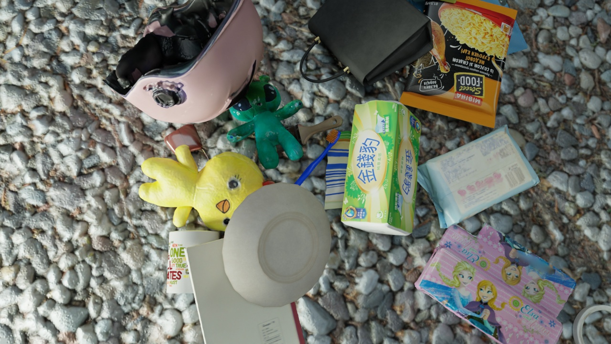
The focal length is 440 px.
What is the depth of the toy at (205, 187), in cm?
67.3
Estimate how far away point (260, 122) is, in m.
0.672
